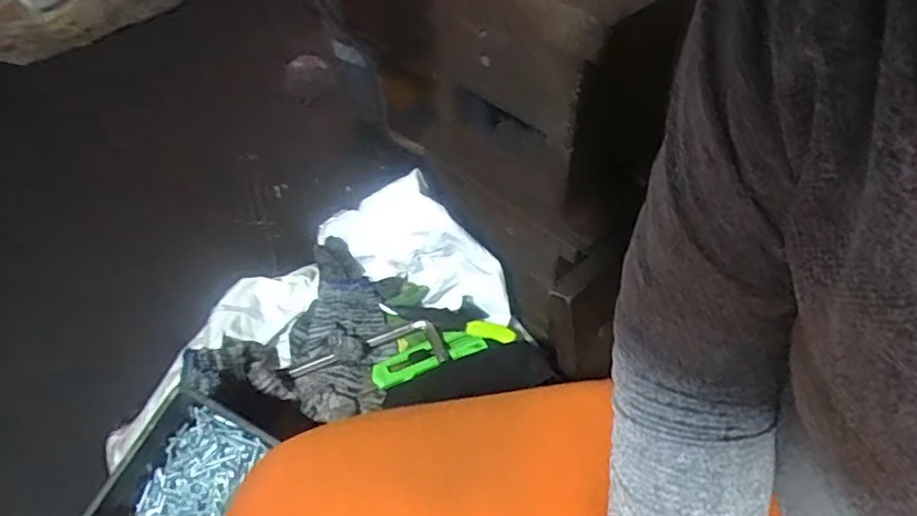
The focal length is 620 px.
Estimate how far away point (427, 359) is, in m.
0.64
